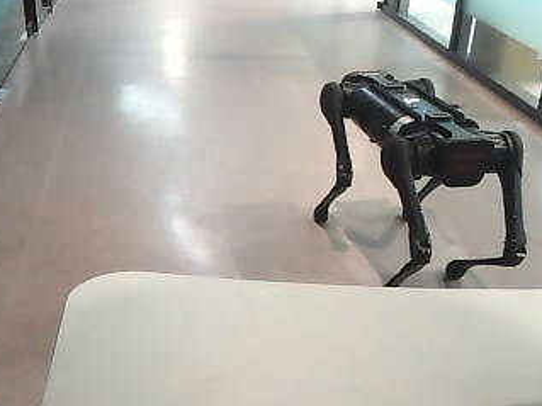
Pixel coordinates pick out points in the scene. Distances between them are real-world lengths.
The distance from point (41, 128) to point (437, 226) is 1638 millimetres.
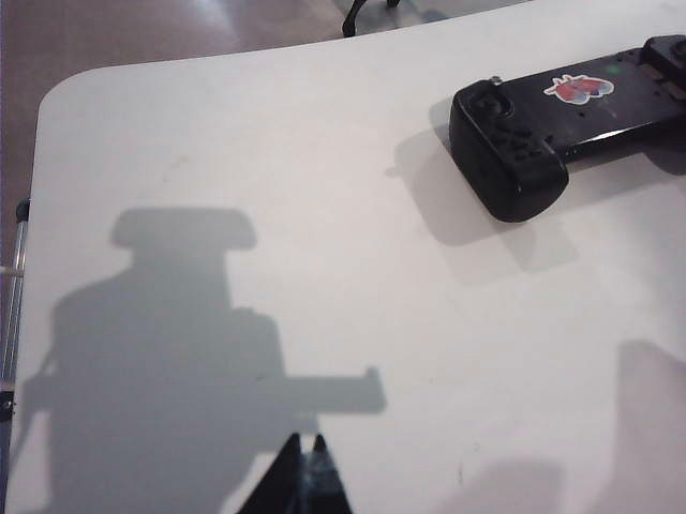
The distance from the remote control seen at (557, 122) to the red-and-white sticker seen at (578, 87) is 46 millimetres.
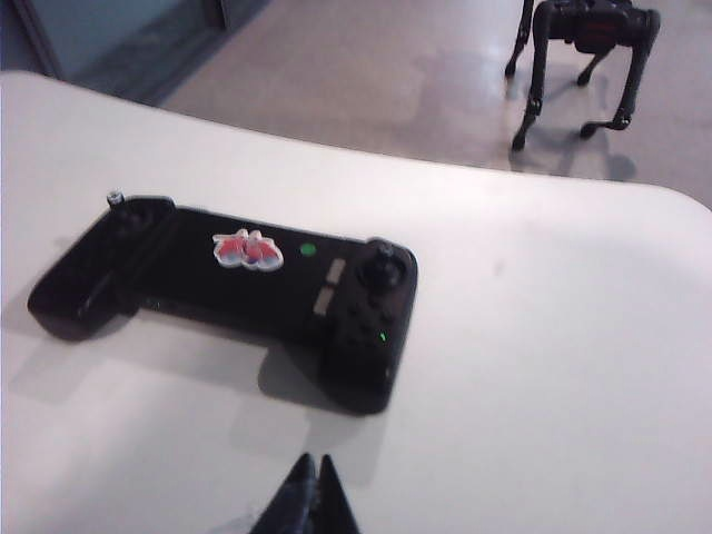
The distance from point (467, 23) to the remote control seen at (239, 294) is 2396 millimetres.
